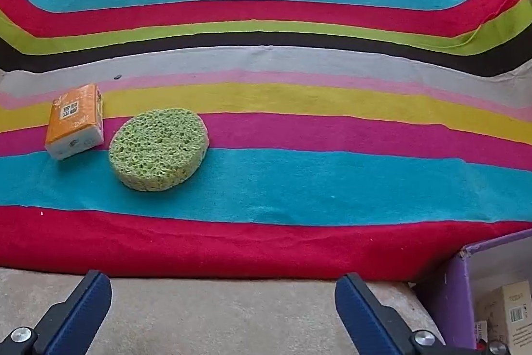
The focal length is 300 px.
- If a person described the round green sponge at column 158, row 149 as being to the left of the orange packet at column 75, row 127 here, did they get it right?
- No
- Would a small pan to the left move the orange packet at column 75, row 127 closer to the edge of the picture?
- No
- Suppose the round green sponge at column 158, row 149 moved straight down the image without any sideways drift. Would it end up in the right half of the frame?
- No
